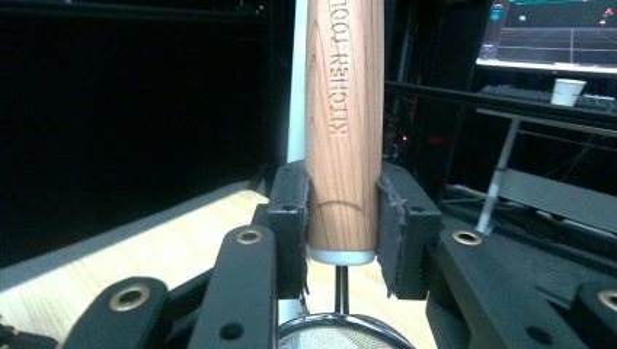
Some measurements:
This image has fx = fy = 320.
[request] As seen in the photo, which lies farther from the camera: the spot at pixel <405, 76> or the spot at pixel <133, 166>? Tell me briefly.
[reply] The spot at pixel <405, 76> is the more distant one.
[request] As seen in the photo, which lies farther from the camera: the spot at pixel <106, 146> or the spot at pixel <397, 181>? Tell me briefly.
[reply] The spot at pixel <106, 146> is the more distant one.
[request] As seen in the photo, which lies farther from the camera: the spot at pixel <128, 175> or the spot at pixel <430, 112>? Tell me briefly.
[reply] The spot at pixel <430, 112> is the more distant one.
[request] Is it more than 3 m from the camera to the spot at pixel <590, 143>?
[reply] No
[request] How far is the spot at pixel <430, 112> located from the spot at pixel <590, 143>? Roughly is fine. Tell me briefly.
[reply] It comes to 0.8 m.
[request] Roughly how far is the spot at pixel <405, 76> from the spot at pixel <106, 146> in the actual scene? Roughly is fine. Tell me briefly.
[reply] approx 1.6 m
